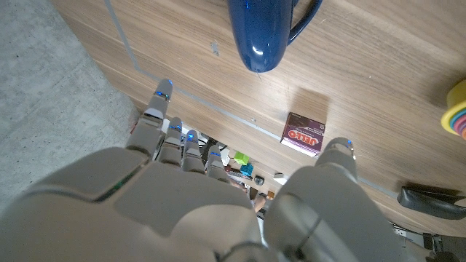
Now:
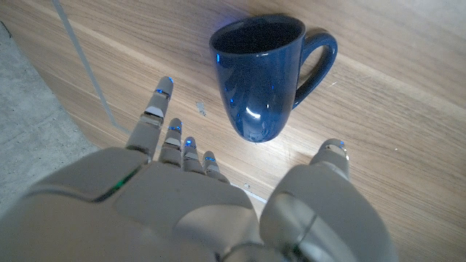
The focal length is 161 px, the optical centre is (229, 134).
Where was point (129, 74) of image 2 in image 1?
[151, 18]
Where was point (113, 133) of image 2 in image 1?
[136, 78]
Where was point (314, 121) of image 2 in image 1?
[308, 55]
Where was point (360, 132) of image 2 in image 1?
[343, 63]
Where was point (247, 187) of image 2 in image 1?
[253, 121]
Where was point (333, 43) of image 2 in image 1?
out of view
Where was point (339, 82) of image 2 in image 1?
[328, 19]
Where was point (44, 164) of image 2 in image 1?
[84, 106]
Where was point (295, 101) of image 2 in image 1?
[290, 37]
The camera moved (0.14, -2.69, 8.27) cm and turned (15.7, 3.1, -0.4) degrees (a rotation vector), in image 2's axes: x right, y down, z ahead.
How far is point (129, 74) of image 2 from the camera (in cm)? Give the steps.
Match in image 1: (151, 18)
Lens distortion: small, but non-square pixels can throw off triangulation
Estimated depth ≈ 30.7 cm
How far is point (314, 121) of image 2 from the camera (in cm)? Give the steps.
Match in image 1: (308, 55)
Lens distortion: small, but non-square pixels can throw off triangulation
Estimated depth ≈ 22.5 cm
